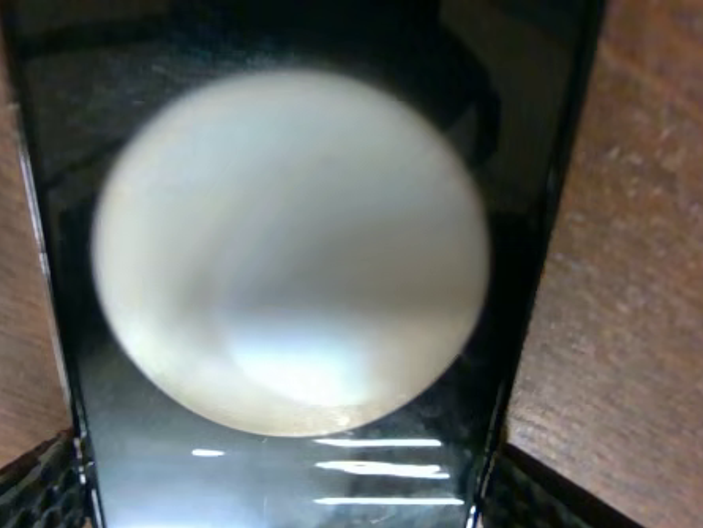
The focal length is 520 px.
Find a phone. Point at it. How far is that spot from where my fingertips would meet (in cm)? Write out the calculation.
Where the fingertips would meet: pixel (290, 468), depth: about 9.5 cm
Phone: pixel (210, 492), depth: about 9.3 cm
Ahead = object depth - fingertip depth = 9.3 - 9.5 = -0.2 cm
Right of the fingertips: about -1.4 cm
Down from the fingertips: about 0.4 cm
Straight-line distance = sqrt(ahead^2 + right^2 + down^2) = sqrt((-0.2)^2 + (-1.4)^2 + 0.4^2) = 1.5 cm
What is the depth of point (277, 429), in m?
0.087
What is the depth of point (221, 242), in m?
0.075
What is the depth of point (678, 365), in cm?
9.1
